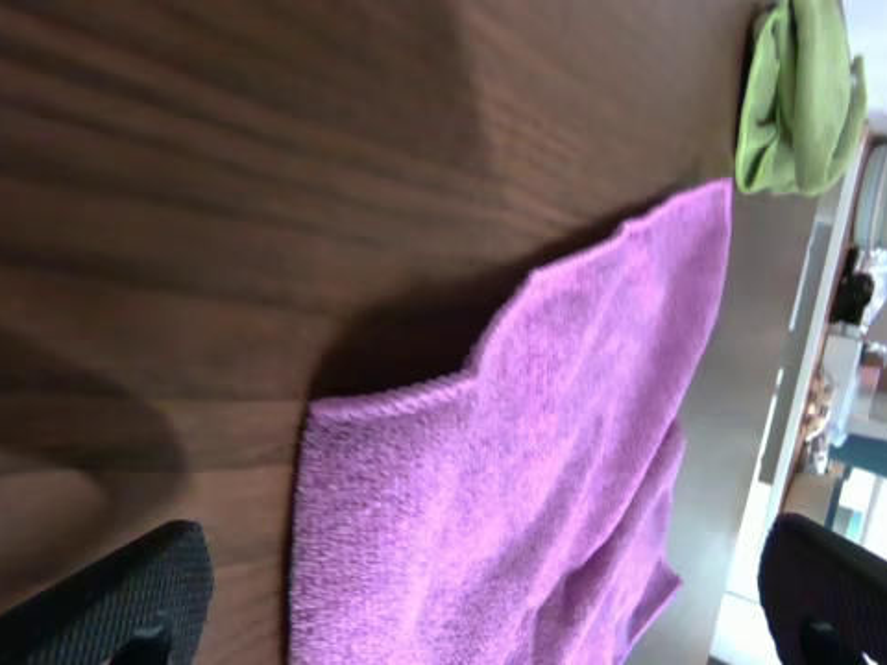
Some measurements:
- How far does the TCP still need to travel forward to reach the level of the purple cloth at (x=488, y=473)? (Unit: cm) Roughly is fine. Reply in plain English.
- The along-axis distance from the fingertips to the purple cloth at (x=488, y=473) works out to 8cm.
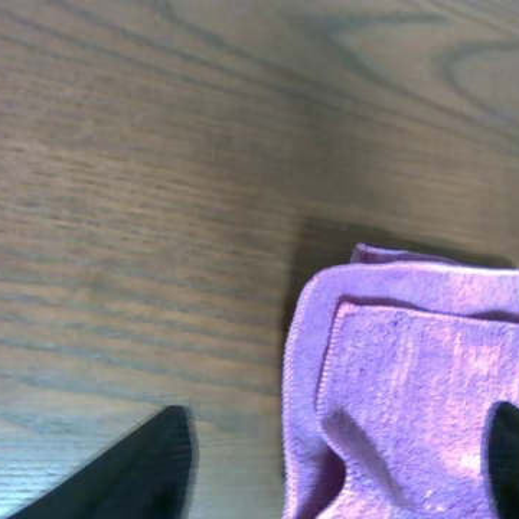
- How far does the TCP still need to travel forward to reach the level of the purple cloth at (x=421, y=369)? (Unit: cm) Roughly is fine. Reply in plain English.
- The along-axis distance from the fingertips to the purple cloth at (x=421, y=369) works out to 14cm.
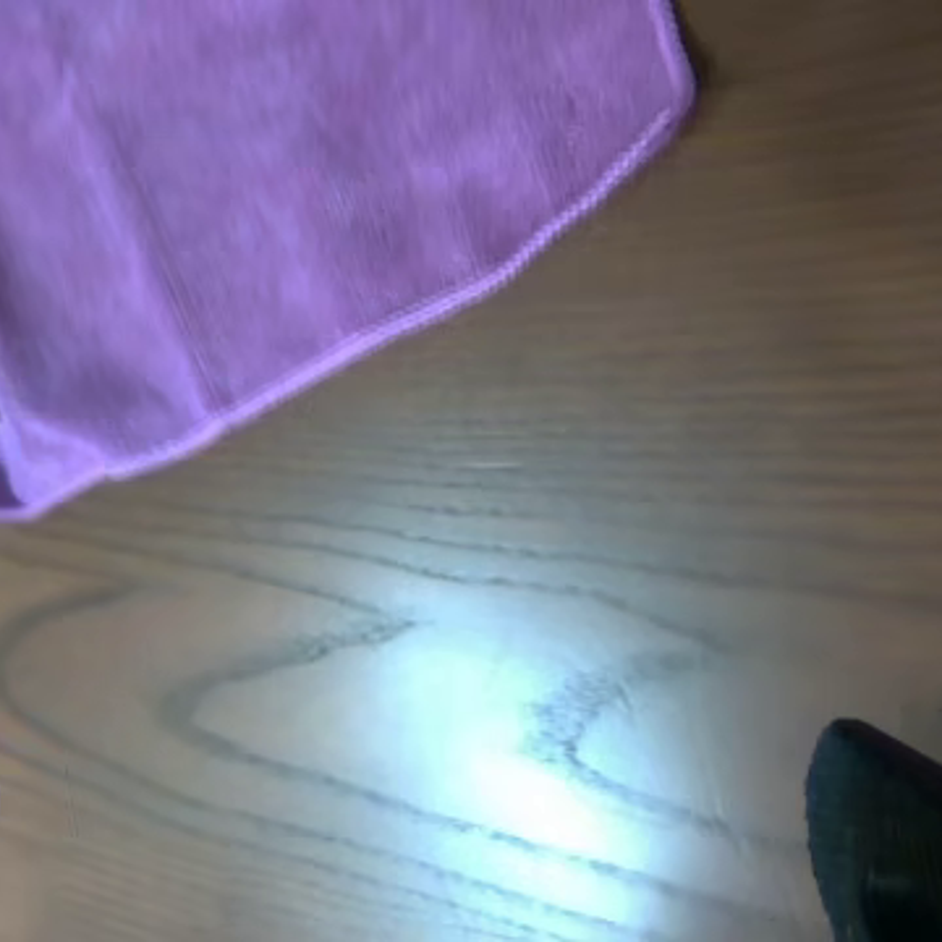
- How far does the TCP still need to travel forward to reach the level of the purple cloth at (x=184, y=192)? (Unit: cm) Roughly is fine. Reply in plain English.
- The along-axis distance from the fingertips to the purple cloth at (x=184, y=192) works out to 21cm.
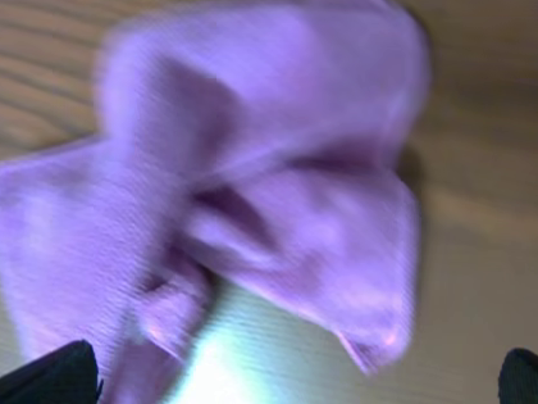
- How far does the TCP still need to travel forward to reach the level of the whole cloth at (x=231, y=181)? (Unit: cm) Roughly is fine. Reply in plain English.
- The along-axis distance from the fingertips to the whole cloth at (x=231, y=181) works out to 12cm.
